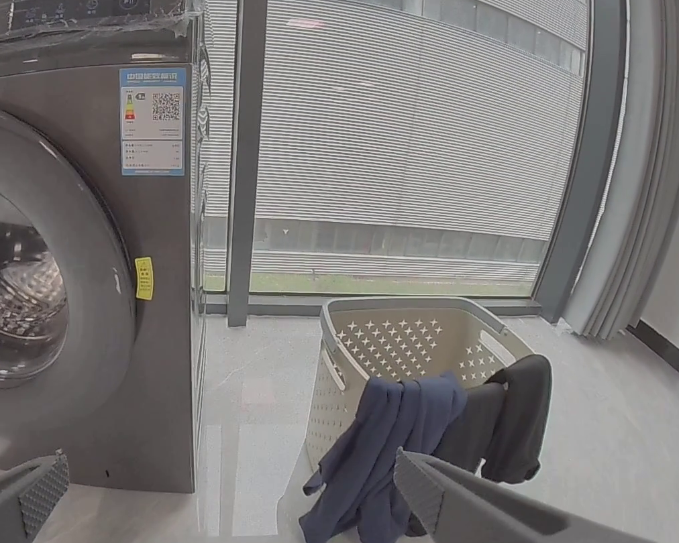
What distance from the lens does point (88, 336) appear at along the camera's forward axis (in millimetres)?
328

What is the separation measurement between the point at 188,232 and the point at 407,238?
1.125 m

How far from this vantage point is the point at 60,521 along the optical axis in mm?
399

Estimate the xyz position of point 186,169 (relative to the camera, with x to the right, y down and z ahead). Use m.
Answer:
(-0.149, -0.106, 0.322)

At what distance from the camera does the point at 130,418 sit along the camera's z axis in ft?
1.408

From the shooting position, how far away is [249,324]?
1.165 m

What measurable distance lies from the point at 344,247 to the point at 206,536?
1.025 meters

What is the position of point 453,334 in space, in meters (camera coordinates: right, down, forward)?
(0.262, 0.139, 0.804)

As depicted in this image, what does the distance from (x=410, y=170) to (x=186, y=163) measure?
42.10 inches

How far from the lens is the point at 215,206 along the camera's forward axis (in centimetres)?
104.0

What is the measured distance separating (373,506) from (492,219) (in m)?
1.277

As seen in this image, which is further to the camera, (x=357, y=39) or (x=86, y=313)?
(x=357, y=39)

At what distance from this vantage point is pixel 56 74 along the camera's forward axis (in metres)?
0.237

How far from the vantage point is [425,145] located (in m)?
1.255

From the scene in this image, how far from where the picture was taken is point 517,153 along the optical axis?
4.596ft

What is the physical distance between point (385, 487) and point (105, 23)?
689mm

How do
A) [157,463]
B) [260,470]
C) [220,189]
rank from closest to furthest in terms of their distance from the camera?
[157,463] → [260,470] → [220,189]

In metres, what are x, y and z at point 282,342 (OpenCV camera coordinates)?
(-0.176, 0.228, 1.107)

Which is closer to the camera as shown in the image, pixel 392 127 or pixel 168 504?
pixel 168 504

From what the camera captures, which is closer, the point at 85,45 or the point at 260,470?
the point at 85,45

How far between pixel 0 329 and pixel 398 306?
2.442 feet

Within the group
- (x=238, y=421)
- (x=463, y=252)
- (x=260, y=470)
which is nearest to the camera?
(x=260, y=470)

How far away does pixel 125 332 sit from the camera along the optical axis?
333mm
